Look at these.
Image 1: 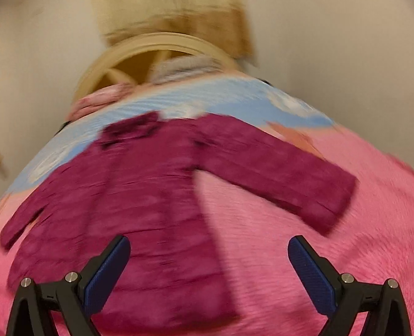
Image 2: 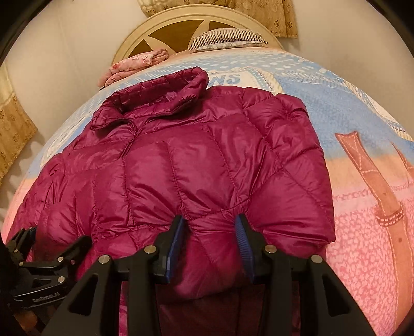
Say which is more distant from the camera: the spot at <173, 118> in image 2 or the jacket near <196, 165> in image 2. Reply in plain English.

The spot at <173, 118> in image 2 is further away.

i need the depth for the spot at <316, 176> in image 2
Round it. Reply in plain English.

Depth: 10 cm.

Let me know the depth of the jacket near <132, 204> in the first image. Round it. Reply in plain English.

Roughly 28 cm from the viewpoint.

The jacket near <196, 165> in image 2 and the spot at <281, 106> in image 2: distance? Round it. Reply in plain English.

Around 12 cm, point to point.

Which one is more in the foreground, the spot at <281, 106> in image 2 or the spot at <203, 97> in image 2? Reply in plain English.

The nearer one is the spot at <281, 106> in image 2.

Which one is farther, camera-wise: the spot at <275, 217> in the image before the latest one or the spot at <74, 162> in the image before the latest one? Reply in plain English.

The spot at <74, 162> in the image before the latest one is the more distant one.

